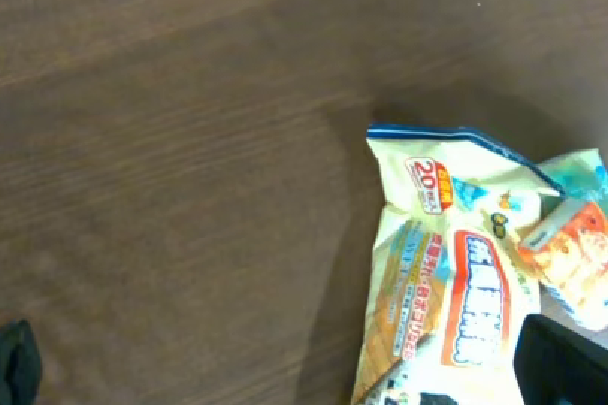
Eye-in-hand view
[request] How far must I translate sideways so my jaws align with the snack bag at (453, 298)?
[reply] It's 104 mm to the right.
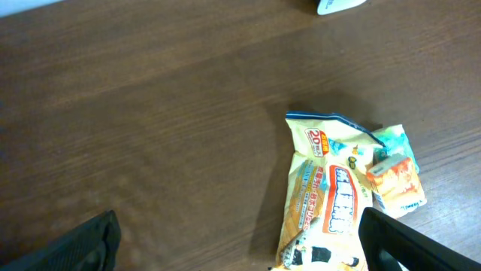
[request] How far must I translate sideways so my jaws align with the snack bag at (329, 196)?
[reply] It's 106 mm to the right.
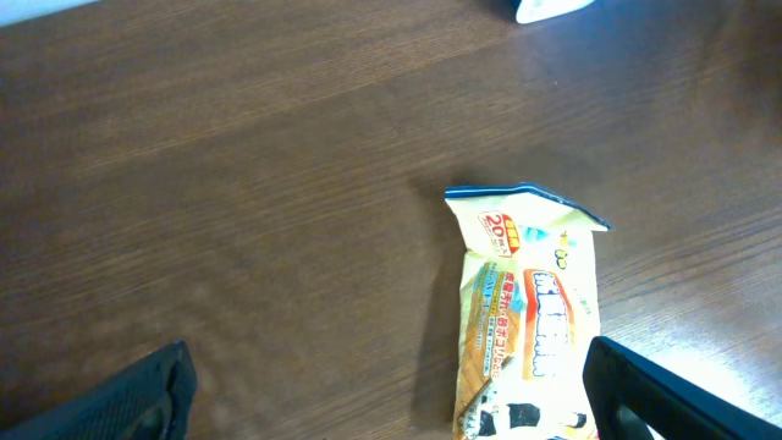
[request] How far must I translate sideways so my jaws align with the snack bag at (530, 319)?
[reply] It's 103 mm to the right.
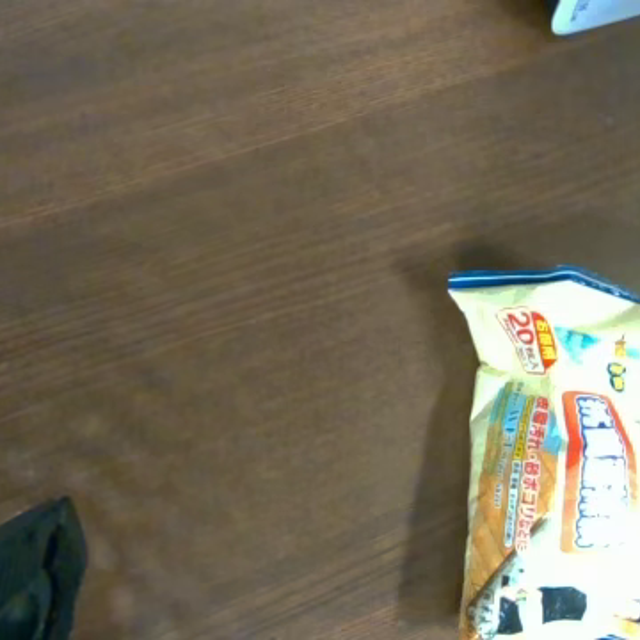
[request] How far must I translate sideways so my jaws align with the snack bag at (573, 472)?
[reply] It's 103 mm to the right.
